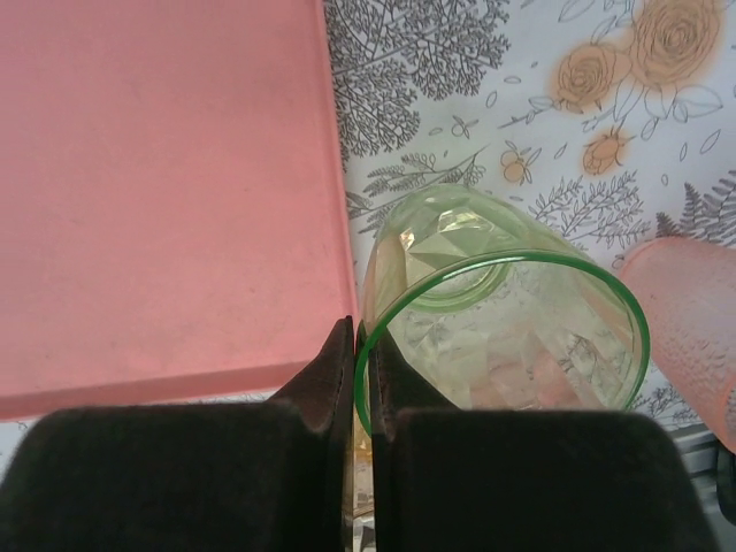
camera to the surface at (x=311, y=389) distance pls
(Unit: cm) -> That's 8.9cm.
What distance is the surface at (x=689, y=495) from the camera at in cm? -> That's 3.1cm.
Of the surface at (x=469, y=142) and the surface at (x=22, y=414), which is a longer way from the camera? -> The surface at (x=22, y=414) is more distant.
